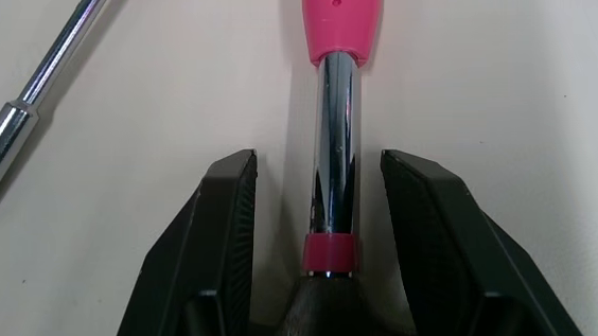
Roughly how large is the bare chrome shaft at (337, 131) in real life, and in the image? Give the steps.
Actual span ~ 4.1 cm
Edges: (333, 232), (341, 52)
Span in pixels = sqrt((341 - 333)**2 + (232 - 52)**2) = 180 px
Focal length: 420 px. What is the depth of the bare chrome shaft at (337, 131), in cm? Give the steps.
Distance from the camera = focal length * actual span / span in pixels = 420 * 4.1 / 180 = 9.6 cm
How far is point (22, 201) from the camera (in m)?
0.106
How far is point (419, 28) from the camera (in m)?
0.111
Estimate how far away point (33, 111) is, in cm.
10.8
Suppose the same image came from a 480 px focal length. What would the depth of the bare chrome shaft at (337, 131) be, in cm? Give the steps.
Distance from the camera = focal length * actual span / span in pixels = 480 * 4.1 / 180 = 10.9 cm
